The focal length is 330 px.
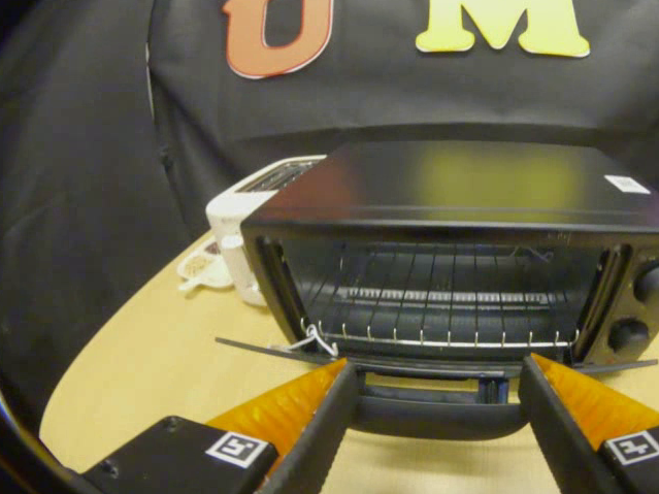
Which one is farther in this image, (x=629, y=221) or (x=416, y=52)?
(x=416, y=52)

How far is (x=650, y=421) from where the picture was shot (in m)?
0.052

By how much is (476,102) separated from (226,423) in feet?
2.168

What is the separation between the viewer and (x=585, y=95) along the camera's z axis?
17.18 inches

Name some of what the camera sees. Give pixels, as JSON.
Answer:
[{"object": "black toaster oven", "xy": [473, 196]}, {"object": "bare wire rack", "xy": [442, 315]}, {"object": "white pop-up toaster", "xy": [258, 189]}]

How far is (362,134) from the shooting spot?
2.090ft

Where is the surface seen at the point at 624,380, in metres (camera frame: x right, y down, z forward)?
(0.283, 0.170, 0.212)

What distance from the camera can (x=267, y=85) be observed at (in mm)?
651

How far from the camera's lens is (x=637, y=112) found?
39.7 centimetres

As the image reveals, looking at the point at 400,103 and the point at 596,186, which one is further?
the point at 400,103

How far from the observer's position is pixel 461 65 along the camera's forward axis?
20.16 inches

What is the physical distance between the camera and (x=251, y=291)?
1.433 feet

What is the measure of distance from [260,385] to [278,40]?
2.402 feet

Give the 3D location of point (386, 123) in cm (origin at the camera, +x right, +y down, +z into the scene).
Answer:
(9.9, -28.1, 61.3)

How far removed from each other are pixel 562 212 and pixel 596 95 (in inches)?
21.13

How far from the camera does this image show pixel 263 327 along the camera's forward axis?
42.9 cm

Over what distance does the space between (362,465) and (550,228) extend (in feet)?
0.887
